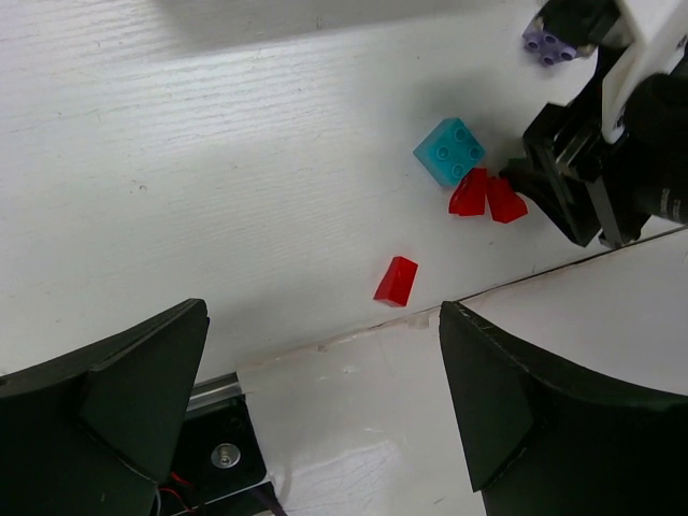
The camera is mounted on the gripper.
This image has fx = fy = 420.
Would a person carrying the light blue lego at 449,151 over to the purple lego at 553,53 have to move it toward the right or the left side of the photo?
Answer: right
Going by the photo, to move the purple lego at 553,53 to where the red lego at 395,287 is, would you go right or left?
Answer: left
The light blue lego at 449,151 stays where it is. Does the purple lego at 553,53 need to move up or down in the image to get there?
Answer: down
